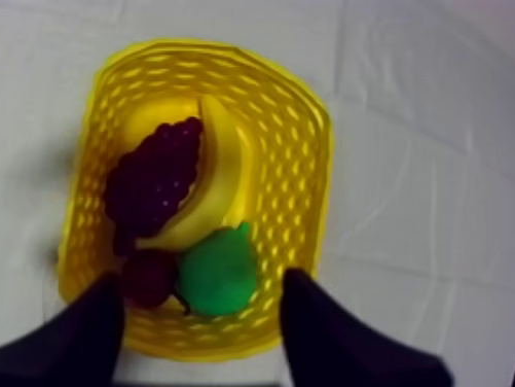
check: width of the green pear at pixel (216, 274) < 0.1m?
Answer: yes
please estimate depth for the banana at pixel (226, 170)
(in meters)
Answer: 0.344m
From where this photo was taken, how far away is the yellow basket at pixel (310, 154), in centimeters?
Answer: 30.8cm
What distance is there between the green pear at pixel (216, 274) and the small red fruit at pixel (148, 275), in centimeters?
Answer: 5.3cm
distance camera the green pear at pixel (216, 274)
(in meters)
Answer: 0.302m
